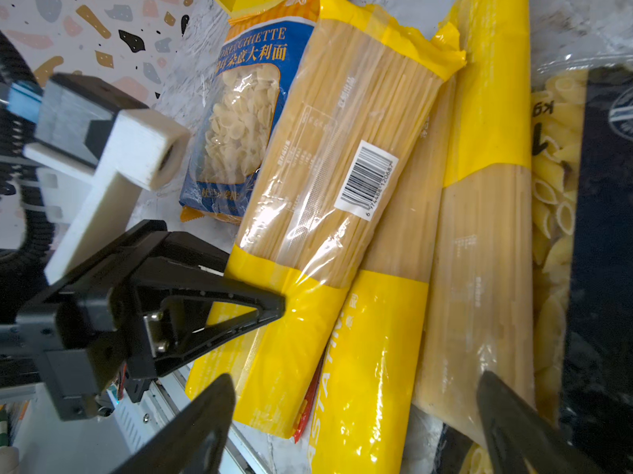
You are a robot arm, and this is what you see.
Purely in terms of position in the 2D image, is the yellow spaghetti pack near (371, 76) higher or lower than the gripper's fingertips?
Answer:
higher
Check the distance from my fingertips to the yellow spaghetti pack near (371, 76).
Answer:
15.1cm
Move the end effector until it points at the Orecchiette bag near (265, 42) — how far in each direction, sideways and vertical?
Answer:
9.2cm to the left, then 13.2cm up
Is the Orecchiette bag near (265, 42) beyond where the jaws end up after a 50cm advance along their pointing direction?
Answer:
no
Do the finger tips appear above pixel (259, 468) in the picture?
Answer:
yes
